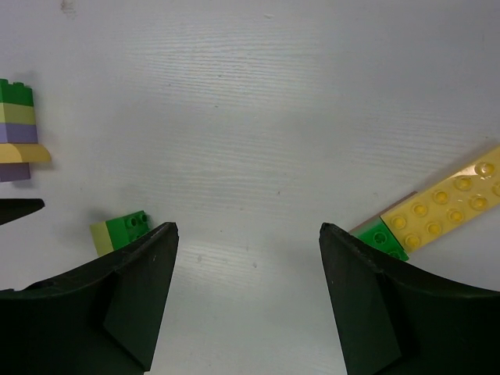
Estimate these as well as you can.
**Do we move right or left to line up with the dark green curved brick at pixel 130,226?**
left

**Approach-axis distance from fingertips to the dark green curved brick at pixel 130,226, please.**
7 cm

